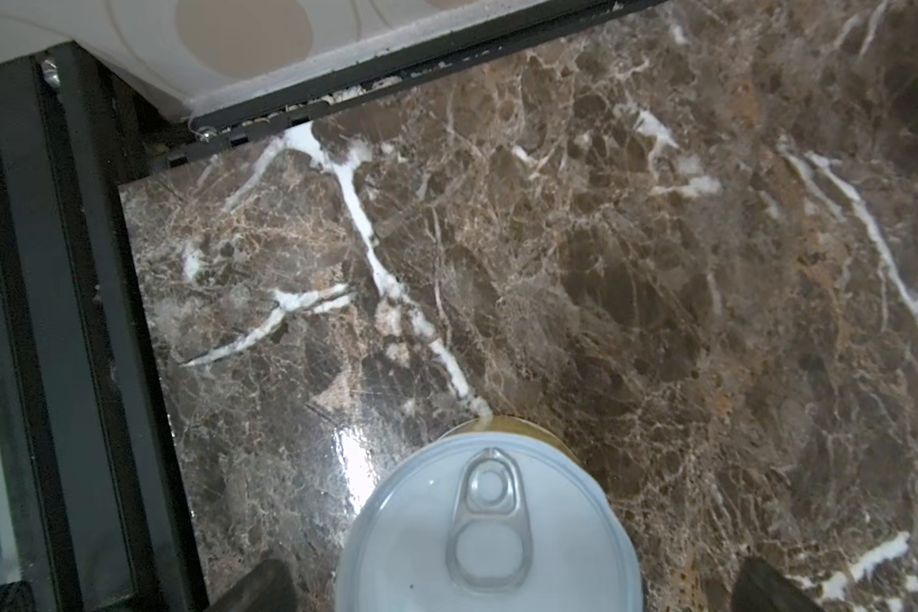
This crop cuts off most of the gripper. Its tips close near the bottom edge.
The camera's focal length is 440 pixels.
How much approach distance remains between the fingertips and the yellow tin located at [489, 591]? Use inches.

That'd be 0.4 in.

